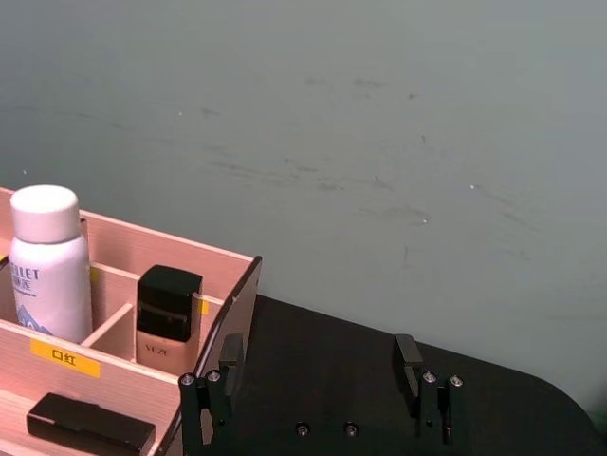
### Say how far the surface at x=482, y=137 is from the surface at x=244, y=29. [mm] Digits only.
275

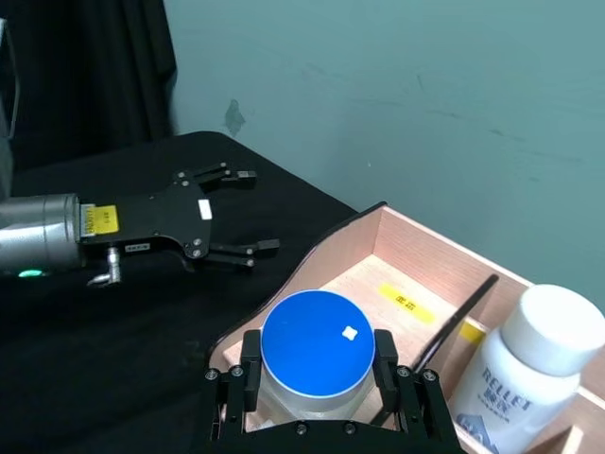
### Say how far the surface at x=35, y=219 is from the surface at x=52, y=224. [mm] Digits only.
11

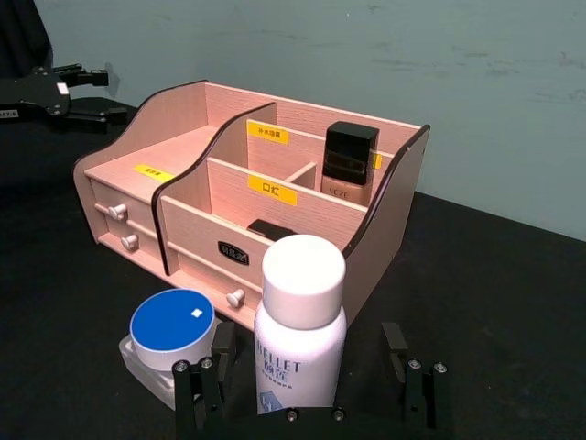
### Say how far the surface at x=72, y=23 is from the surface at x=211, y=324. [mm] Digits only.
877

